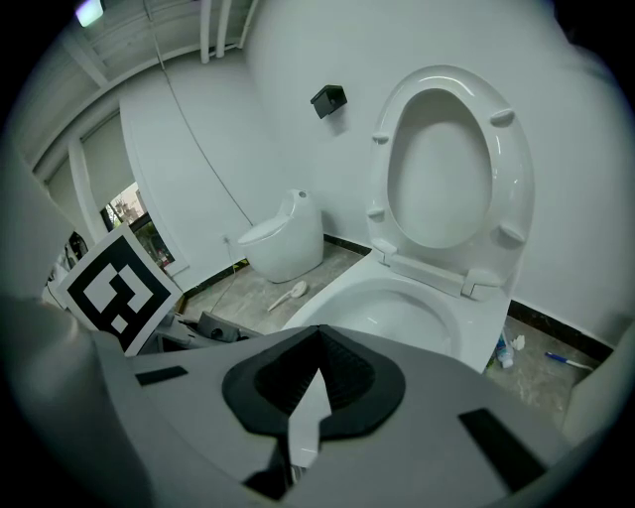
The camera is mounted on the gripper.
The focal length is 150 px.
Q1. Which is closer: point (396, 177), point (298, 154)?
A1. point (396, 177)

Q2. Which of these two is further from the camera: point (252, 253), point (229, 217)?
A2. point (229, 217)

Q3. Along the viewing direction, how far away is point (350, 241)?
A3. 1.24 m

